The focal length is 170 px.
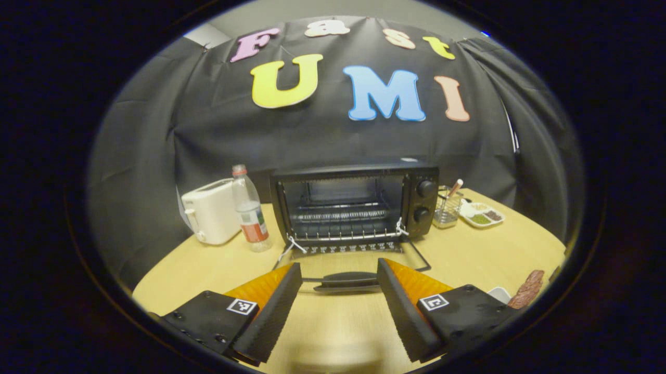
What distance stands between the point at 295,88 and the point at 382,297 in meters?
0.835

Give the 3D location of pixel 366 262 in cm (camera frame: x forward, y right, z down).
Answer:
(31.8, 7.1, 17.4)

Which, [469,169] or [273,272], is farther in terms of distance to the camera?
[469,169]

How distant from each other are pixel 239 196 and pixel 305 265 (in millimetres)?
225

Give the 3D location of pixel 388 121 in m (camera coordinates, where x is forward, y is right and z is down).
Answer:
(0.637, 0.240, -0.339)

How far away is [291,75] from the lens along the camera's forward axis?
57.1 cm

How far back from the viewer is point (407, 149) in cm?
66.7

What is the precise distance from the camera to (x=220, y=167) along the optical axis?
2.176 feet

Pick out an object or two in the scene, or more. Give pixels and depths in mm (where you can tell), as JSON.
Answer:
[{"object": "electric oven", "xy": [356, 205]}, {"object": "toaster", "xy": [210, 210], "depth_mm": 356}, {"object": "bench", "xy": [468, 249], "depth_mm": 275}, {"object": "bottle", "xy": [251, 208], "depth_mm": 344}, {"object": "glass door", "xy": [359, 262]}, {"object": "holder", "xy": [446, 210], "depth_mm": 399}]

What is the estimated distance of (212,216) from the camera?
361 mm

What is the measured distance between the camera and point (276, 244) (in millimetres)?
414

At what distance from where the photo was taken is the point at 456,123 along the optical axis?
0.617m

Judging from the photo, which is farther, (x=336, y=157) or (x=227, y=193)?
(x=336, y=157)

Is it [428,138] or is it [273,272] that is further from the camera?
[428,138]

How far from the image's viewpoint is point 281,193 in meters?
0.343

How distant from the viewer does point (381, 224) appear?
1.339 ft

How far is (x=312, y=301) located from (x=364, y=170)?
0.289 meters

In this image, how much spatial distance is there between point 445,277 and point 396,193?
0.813 ft
